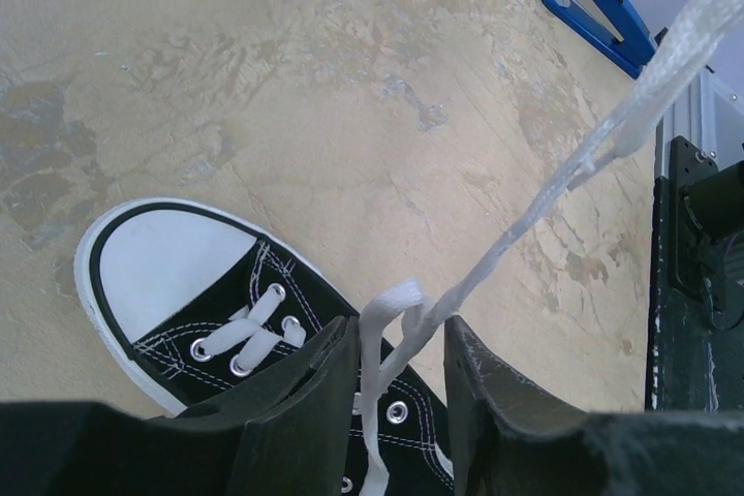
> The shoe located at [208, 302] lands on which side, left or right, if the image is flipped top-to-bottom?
left
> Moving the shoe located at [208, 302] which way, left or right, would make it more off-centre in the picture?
left
